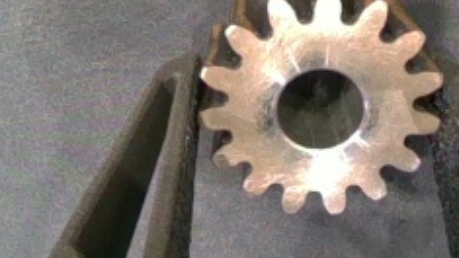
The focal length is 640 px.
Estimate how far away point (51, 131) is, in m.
0.14
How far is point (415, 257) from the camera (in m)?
0.15
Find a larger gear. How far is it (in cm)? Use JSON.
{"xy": [321, 86], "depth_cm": 12.2}
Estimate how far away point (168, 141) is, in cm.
9.6
